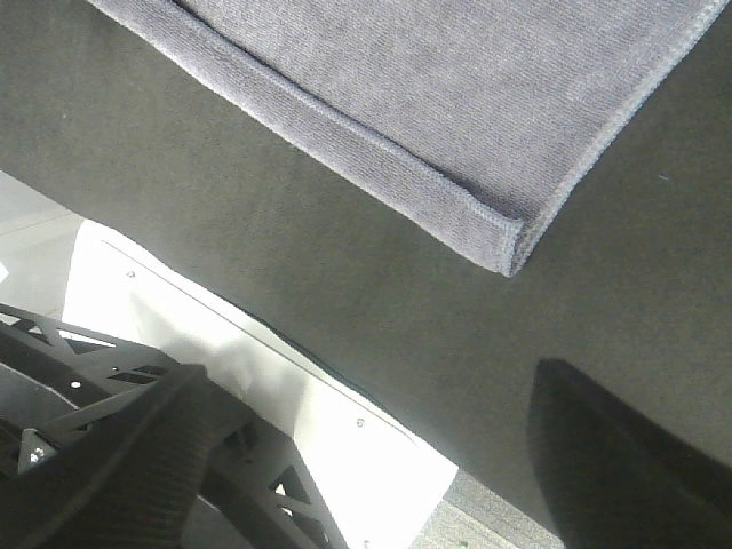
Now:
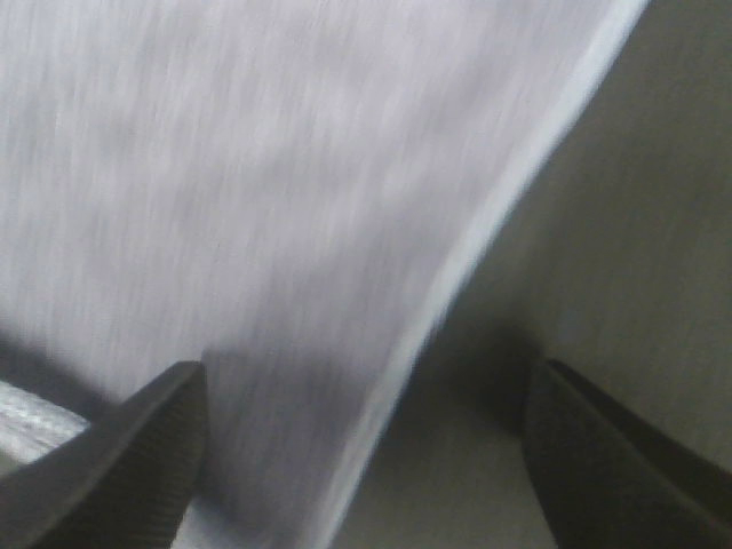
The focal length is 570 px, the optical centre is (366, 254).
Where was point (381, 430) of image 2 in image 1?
[549, 229]
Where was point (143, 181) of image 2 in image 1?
[437, 89]
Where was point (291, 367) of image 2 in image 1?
[504, 192]
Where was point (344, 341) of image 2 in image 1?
[535, 180]
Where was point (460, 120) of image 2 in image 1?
[618, 62]
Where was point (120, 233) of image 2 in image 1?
[423, 116]
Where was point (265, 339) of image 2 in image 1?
[492, 176]
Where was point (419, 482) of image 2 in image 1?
[566, 257]
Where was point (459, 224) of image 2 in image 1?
[609, 121]
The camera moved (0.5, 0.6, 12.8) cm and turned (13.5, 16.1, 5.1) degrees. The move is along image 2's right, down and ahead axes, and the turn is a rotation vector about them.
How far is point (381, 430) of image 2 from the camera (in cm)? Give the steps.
In image 1: (549, 229)
Lens distortion: small
With the camera's turn undone = (549, 229) rotated by (-13.5, -16.1, -5.1) degrees = (387, 355)
Parallax in y = 355 - 430 = -75 px
Pixels from centre = 355 - 254 = 101 px
Depth = (focal length · move down - pixels from centre · move ahead) / parallax = (570 · 0.6 - 101 · 12.8) / (-75) = (342 - 1292.8) / (-75) = -950.8 / (-75) = 12.7 cm
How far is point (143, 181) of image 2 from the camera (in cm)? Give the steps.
In image 1: (437, 89)
Lens distortion: small
With the camera's turn undone = (437, 89) rotated by (-13.5, -16.1, -5.1) degrees = (267, 229)
Parallax in x = 267 - 143 = 124 px
Pixels from centre = 267 - 366 = -99 px
Depth = (focal length · move right - pixels from centre · move ahead) / parallax = (570 · 0.5 - (-99) · 12.8) / 124 = (285 - (-1267.2)) / 124 = 1552.2 / 124 = 12.5 cm
